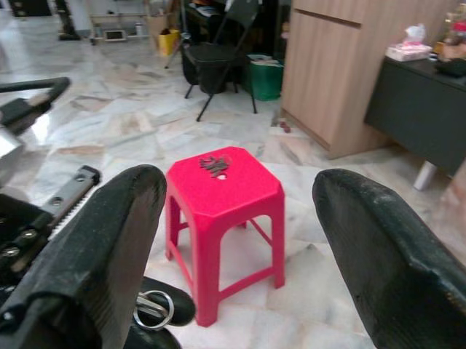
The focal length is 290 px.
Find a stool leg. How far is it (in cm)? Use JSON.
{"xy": [206, 249], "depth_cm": 74.1}
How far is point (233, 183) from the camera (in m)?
0.80
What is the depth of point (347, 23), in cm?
131.6
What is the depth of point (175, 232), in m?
1.02
